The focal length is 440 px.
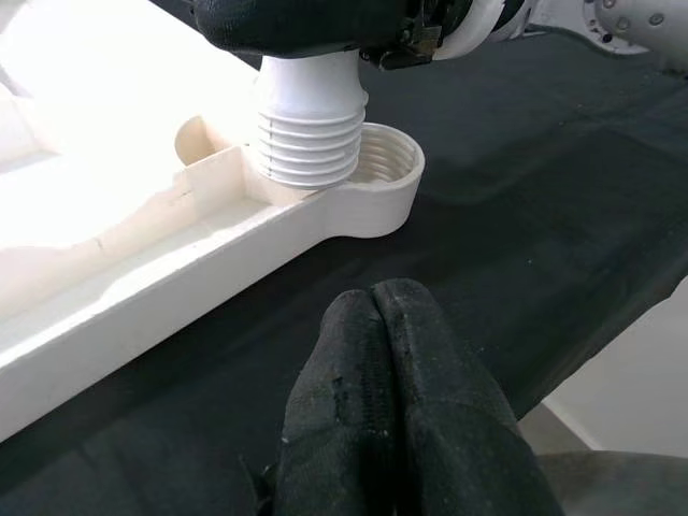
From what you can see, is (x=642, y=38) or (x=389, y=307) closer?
(x=389, y=307)

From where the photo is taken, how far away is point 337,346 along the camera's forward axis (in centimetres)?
7.3

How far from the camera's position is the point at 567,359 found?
0.780 feet

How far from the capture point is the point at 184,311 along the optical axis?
20.5 cm

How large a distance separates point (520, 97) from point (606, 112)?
0.257 feet

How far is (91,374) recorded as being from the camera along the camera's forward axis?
18.8cm

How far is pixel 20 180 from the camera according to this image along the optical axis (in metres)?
0.270

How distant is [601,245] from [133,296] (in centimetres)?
27.8

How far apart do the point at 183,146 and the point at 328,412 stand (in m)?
0.231

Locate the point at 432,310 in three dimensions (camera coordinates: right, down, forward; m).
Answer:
(0.016, 0.010, 0.080)

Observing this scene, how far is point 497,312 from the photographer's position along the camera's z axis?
24.5cm

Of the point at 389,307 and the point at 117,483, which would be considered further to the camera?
the point at 117,483

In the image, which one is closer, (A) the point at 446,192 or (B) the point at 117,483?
(B) the point at 117,483

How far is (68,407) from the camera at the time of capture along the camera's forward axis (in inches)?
7.34

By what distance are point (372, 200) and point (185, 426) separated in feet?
0.466

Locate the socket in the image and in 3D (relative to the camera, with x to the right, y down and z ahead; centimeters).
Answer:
(377, 185), at (1.7, -3.8, 23.4)

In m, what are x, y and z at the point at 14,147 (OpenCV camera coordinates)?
(-0.216, -0.070, 0.283)

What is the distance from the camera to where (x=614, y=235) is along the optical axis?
0.291 metres
